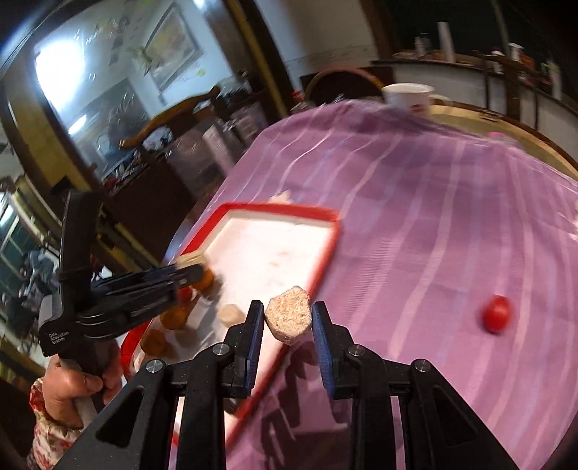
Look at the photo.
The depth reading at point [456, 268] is one hundred seventy-five millimetres.
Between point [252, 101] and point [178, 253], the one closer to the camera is point [178, 253].
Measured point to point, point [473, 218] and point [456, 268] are eighty-four millimetres apart.
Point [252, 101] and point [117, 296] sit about one thousand five hundred two millimetres from each other.
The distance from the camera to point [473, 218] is one hundred ninety-seven millimetres.
